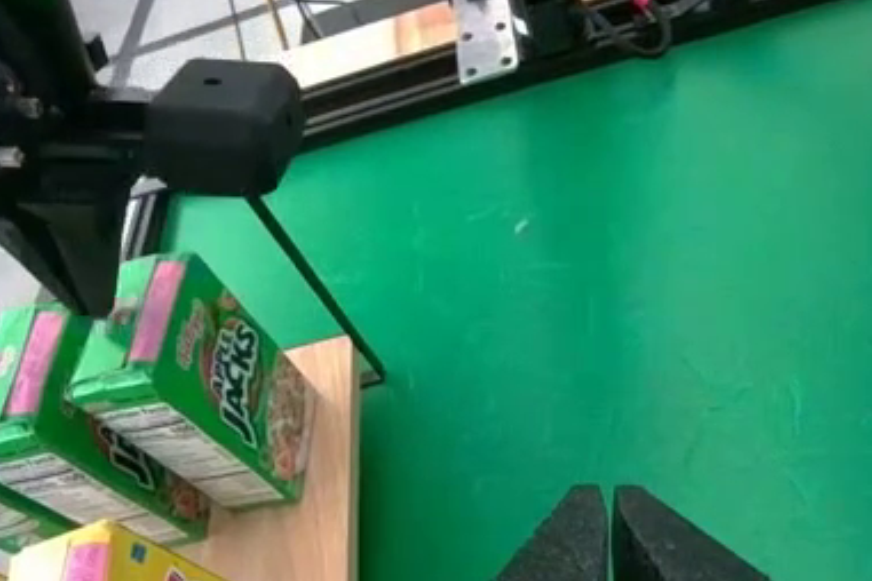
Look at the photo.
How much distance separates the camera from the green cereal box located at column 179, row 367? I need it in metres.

About 0.312 metres from the camera.

